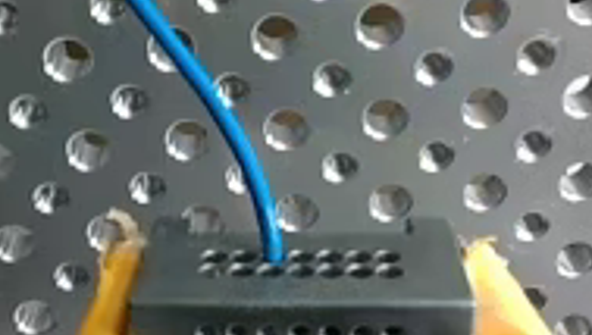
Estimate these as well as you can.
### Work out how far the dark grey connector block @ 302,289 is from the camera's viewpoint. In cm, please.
11.2 cm

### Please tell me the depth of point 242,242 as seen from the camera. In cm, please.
12.2 cm

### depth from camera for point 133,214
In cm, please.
19.6 cm

